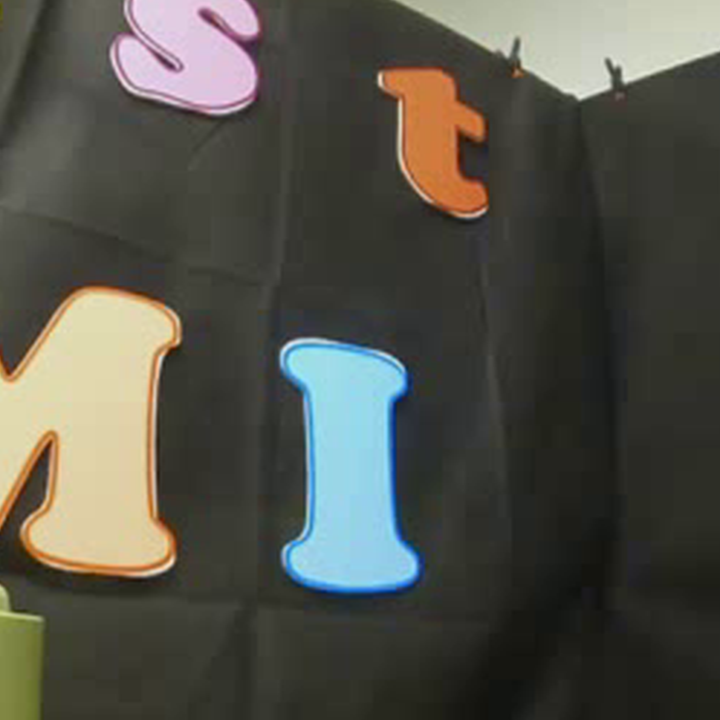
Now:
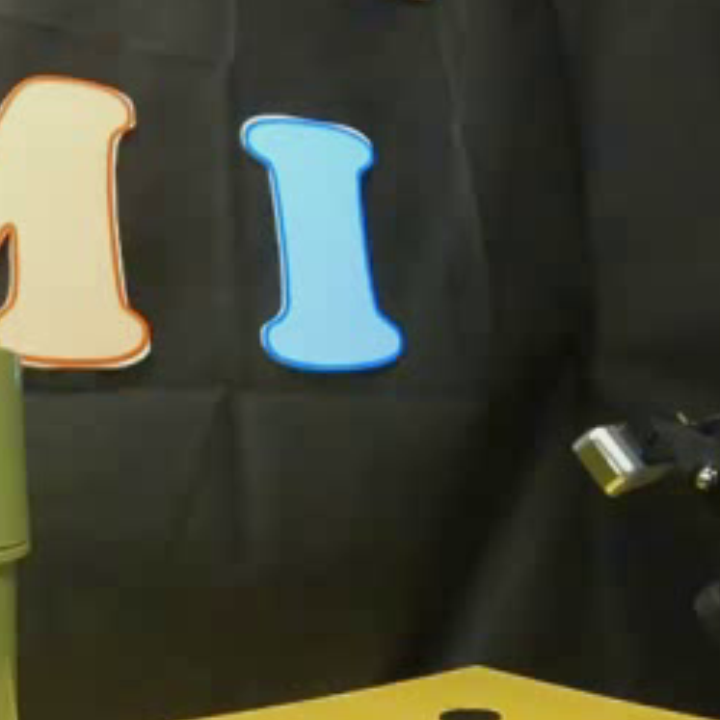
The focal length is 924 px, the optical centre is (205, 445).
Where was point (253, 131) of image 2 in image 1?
[292, 354]
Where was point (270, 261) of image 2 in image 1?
[298, 483]
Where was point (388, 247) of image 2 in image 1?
[414, 474]
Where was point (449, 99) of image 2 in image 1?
[486, 325]
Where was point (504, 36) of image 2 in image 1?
[545, 256]
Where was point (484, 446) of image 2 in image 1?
[494, 669]
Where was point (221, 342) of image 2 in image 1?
[243, 559]
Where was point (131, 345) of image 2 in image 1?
[157, 556]
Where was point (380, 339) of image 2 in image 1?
[399, 564]
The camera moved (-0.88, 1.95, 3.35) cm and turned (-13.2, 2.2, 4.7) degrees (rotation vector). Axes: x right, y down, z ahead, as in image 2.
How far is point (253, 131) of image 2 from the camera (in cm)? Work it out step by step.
Same point in image 1: (292, 354)
Lens distortion: too large to triangulate
Depth by eye ≈ 84.1 cm
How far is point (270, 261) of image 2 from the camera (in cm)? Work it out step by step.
Same point in image 1: (298, 483)
Lens distortion: too large to triangulate
Depth by eye ≈ 84.4 cm
